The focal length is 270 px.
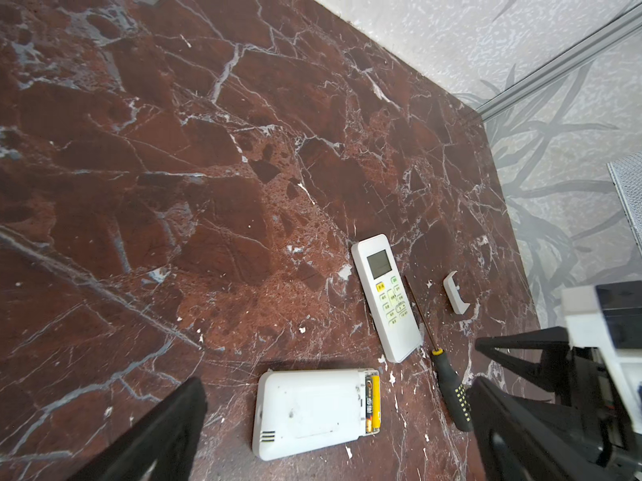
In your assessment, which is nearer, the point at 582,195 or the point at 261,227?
the point at 261,227

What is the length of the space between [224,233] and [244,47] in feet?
0.65

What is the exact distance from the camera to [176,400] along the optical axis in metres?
0.09

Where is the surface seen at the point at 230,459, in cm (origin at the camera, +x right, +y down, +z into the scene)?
(-6.3, 14.6, 19.7)

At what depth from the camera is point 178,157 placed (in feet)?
0.75

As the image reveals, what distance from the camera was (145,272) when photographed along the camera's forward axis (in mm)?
195

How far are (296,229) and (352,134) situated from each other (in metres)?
0.17

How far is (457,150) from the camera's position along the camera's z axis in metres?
0.56

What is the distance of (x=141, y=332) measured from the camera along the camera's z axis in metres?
0.19

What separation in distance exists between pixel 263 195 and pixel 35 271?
15.7 cm

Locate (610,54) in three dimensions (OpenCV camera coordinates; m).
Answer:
(0.620, -0.374, 0.538)

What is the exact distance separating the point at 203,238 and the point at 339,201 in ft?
0.51

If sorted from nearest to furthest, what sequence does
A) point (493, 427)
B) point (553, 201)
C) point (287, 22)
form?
point (493, 427), point (287, 22), point (553, 201)

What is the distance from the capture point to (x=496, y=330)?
1.529 ft

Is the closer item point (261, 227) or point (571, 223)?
point (261, 227)

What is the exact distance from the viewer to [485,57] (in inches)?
22.65

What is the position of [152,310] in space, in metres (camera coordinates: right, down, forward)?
(-0.115, 0.045, 0.192)

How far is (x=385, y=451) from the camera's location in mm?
271

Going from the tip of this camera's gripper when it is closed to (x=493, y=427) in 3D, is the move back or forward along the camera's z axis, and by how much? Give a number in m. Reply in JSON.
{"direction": "back", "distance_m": 0.018}

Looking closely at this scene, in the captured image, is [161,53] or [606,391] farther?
[161,53]

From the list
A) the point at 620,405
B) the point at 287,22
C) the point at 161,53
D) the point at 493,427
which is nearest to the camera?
the point at 493,427

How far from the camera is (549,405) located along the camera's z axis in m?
0.19

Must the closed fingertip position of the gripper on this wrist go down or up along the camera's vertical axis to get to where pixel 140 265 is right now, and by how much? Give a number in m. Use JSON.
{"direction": "up", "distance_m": 0.034}

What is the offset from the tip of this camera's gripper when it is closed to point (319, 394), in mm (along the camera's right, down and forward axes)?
(-5, 70, 132)

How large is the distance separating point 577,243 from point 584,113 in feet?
0.91

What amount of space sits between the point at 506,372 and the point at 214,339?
0.49m

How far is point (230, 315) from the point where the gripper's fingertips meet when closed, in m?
0.15
